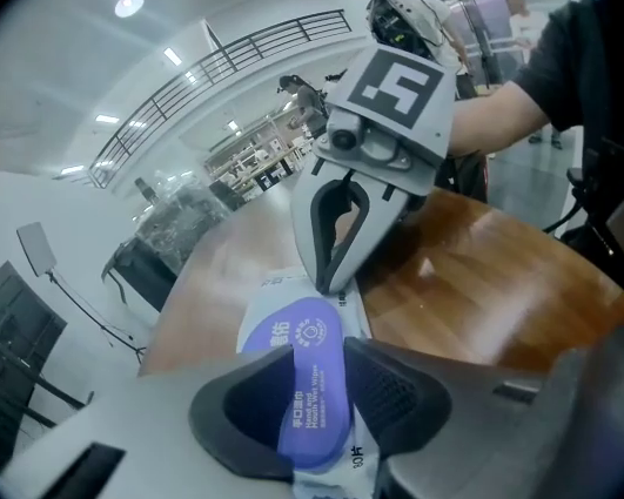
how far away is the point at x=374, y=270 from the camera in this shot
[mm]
Seen from the camera, the point at x=374, y=270 lies at a depth of 171mm.
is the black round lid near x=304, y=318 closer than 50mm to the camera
I'd need a view that shows the black round lid, and this one doesn't.
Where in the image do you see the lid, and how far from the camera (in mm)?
x=312, y=345, 112mm
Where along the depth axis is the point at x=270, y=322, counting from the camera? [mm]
The point at x=270, y=322 has a depth from the camera of 139mm.
